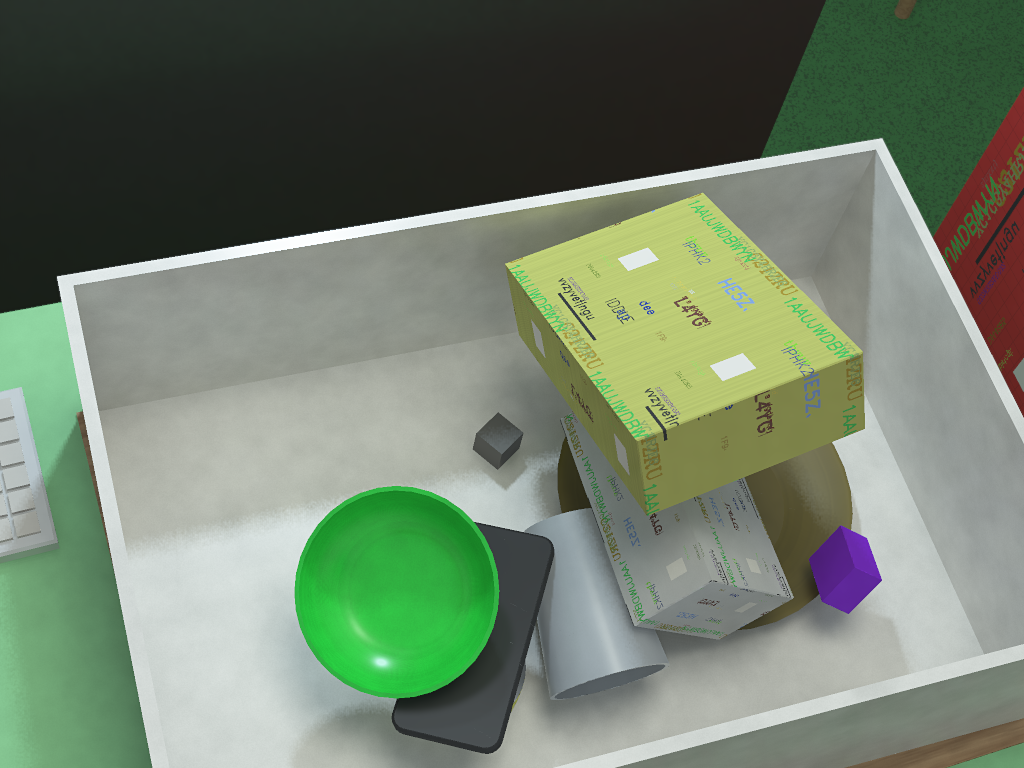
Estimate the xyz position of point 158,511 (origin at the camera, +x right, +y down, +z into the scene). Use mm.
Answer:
(-253, 91, 1146)

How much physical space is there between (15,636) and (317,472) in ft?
0.783

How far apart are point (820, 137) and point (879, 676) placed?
165.8 centimetres

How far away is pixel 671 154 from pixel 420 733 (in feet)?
2.537

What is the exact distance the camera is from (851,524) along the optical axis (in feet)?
3.902

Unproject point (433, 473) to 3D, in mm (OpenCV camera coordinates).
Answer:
(-58, 66, 1190)

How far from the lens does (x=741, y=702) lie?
3.705 feet

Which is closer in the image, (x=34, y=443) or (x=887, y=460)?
(x=34, y=443)

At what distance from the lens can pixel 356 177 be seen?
1.476 meters

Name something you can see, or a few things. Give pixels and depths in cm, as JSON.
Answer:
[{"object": "bowl", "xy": [396, 592], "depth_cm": 105.1}, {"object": "cup", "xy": [588, 615], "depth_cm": 105.8}]

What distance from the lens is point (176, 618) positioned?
3.633 ft

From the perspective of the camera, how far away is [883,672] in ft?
3.788

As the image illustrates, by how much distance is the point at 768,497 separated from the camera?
1.211m

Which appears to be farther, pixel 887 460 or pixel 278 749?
pixel 887 460

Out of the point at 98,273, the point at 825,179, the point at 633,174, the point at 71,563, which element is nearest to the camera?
the point at 98,273

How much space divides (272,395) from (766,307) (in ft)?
1.285

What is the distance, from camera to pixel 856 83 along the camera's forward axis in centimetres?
274.2

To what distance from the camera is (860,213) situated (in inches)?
48.23
